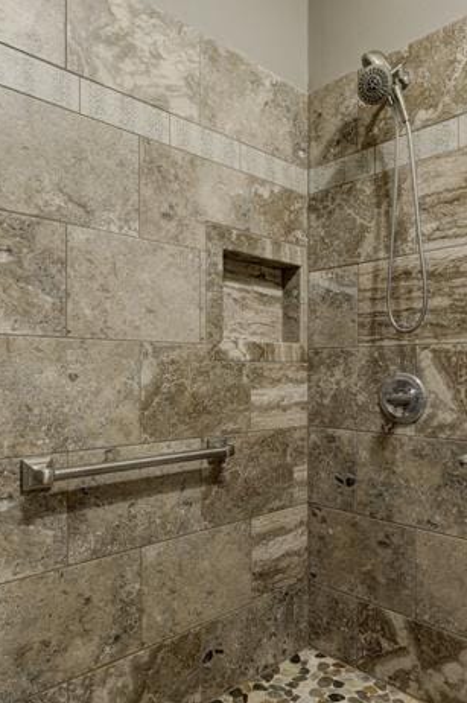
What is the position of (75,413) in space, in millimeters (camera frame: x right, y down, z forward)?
(-395, 156, 1373)

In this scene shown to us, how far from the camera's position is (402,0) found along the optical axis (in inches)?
69.7

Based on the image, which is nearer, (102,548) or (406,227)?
(102,548)

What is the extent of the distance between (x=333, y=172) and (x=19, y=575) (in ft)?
5.20

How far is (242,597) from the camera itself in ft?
5.78

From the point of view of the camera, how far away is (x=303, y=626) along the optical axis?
1.98 metres

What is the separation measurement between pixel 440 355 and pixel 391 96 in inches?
31.2

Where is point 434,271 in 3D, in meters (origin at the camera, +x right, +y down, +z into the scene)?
(0.61, -0.24, 1.67)

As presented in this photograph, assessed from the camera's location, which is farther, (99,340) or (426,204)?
(426,204)

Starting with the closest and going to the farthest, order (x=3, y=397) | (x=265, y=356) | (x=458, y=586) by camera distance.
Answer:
(x=3, y=397)
(x=458, y=586)
(x=265, y=356)

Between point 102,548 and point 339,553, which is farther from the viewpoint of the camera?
point 339,553

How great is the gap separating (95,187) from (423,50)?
1.10 m

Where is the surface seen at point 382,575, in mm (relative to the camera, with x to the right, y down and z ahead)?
(486, 733, 1773)

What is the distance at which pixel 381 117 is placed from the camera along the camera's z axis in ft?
5.99

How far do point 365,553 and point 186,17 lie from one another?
177cm

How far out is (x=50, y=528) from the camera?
4.35ft

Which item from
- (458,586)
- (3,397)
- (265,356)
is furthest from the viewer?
(265,356)

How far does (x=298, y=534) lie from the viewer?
1.97 metres

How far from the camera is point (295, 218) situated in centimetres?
198

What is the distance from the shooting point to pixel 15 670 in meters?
1.25

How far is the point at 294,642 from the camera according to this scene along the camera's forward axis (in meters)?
1.94

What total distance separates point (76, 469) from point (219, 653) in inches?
32.3

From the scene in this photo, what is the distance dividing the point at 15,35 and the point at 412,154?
1.13 metres
